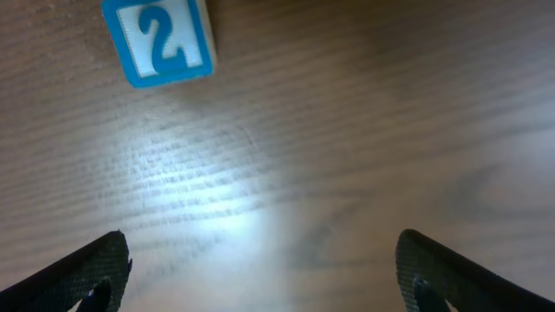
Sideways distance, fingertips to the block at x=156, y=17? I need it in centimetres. 3 centimetres left.
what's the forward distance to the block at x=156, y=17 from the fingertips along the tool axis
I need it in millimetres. 30 millimetres.
